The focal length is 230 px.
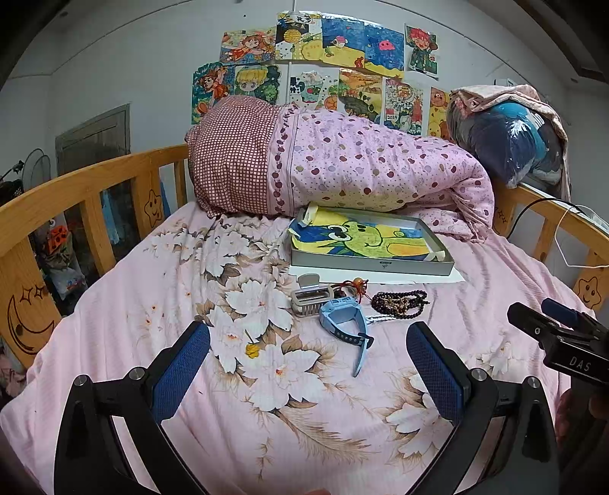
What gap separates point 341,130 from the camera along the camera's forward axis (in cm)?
60.6

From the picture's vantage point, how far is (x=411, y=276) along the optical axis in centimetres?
44.1

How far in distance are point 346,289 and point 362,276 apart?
56 millimetres

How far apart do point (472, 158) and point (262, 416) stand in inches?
29.72

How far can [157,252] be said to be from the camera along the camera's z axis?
40.3 cm

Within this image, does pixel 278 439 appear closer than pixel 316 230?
Yes

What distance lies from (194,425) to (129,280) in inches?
11.06

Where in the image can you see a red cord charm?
[351, 285]

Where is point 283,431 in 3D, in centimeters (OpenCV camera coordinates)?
(-2.1, 16.8, 17.8)

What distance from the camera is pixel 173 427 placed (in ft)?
0.522

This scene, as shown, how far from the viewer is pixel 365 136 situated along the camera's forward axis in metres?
0.597

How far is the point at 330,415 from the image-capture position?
19.5cm

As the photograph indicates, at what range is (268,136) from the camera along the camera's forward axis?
58.1cm

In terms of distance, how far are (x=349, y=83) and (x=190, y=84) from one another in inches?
35.38

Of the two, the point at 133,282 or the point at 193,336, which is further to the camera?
the point at 133,282

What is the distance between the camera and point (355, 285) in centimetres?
38.8

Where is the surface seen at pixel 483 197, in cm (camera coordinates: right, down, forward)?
(53.1, -17.5, 53.3)

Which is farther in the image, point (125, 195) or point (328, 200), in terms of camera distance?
point (125, 195)
